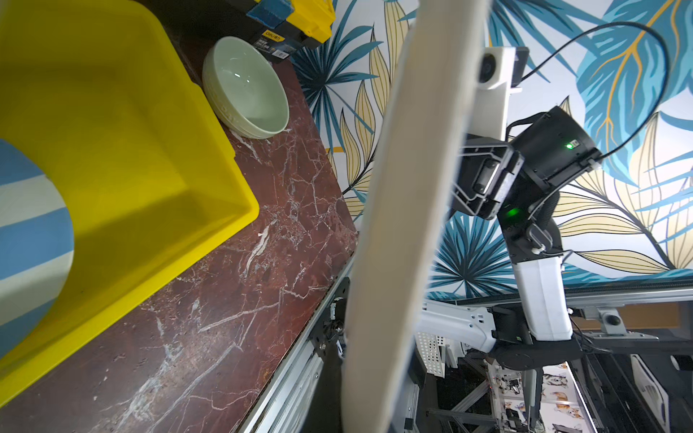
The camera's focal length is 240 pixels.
(1) In this picture, how far from the camera is the point at [341, 127]? Tell me briefly.
Solution: Estimated at 74.0cm.
(2) Estimate the distance between the camera and the point at [221, 84]. Tell me briefly.
Solution: Close to 35.9cm.
(3) how far away is the point at [66, 414] from the camera in this shot
Tell me briefly.
Solution: Roughly 21.8cm from the viewpoint.
(4) The point at [529, 270] and the point at [452, 335]: how much farther off is the second one? Tell me briefly.
Solution: Looks like 11.9cm.
(5) What's the extra depth of the point at [245, 259] beyond the point at [351, 372]? Answer in a sentence.
Solution: The point at [245, 259] is farther by 34.4cm.
